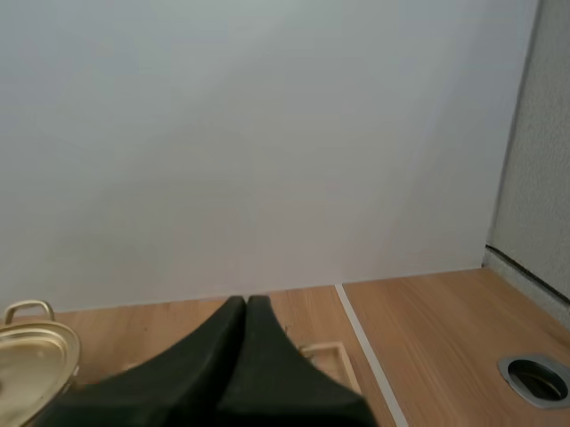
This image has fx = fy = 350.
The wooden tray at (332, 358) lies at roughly 41 cm from the camera.
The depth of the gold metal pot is 35 cm.
